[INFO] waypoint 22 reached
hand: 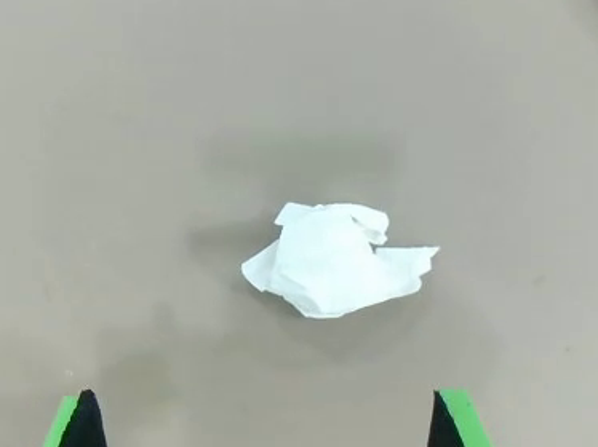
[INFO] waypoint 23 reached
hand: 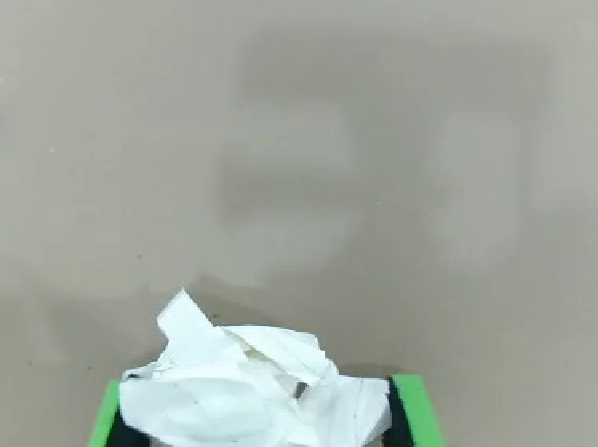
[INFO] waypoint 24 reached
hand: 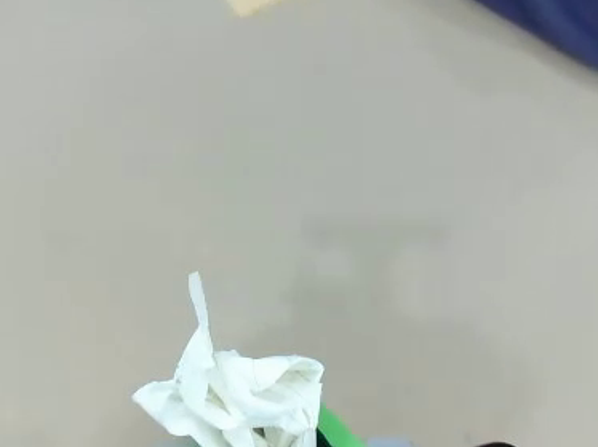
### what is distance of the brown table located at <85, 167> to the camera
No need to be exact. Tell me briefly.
Its depth is about 35 cm.

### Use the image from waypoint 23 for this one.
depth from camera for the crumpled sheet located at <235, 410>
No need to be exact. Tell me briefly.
I'd estimate 12 cm.

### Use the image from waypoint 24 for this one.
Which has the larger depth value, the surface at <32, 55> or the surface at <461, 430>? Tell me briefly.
It's the surface at <32, 55>.

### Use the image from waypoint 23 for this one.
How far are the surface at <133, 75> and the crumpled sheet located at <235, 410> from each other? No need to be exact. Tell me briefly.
approx 9 cm

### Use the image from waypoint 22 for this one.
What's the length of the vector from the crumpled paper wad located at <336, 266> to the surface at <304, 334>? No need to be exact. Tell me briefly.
Roughly 4 cm in a straight line.

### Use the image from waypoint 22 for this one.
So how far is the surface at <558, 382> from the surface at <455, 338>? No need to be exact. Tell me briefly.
That's roughly 6 cm.

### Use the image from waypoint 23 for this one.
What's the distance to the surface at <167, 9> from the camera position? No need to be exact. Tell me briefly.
Somewhere near 14 cm.

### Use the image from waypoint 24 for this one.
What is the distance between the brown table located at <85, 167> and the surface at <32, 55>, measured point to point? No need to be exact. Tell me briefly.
Around 10 cm.

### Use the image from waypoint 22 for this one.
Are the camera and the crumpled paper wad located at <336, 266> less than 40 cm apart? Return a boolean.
True

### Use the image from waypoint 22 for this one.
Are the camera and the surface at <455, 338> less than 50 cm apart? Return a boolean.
True

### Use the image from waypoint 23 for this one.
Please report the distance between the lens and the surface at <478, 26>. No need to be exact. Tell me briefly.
Depth: 14 cm.

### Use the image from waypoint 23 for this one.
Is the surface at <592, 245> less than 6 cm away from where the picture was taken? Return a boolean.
False

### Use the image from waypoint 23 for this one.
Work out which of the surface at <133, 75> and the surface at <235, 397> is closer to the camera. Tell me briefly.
Going with the surface at <235, 397>.

